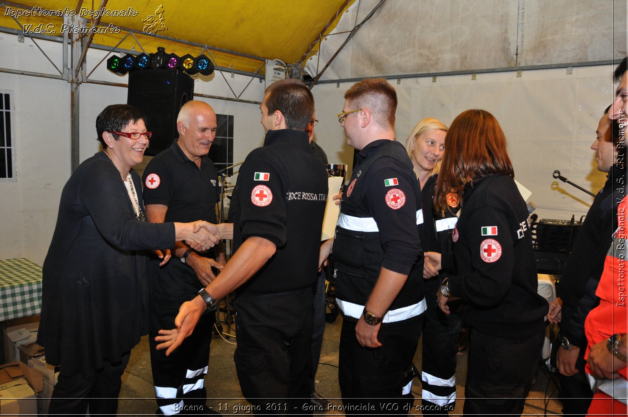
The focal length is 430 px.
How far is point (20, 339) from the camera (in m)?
3.33
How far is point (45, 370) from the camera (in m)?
2.79
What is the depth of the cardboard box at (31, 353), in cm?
309.8
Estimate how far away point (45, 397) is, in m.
2.80
